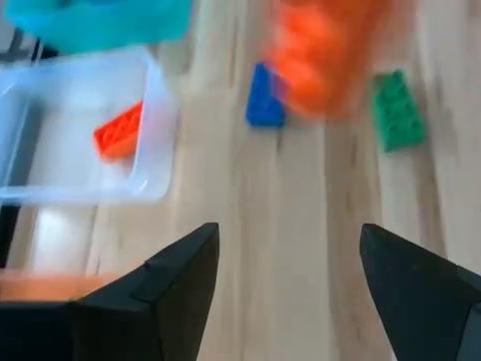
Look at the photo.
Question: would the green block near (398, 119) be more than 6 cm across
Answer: Nope.

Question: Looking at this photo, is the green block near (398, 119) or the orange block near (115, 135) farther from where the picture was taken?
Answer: The orange block sits farther back.

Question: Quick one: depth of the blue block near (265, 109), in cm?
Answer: Roughly 28.3 cm from the viewpoint.

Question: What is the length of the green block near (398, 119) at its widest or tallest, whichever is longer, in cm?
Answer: 6.2 cm, roughly.

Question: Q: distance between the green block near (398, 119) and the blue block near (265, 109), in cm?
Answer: approx 11.0 cm

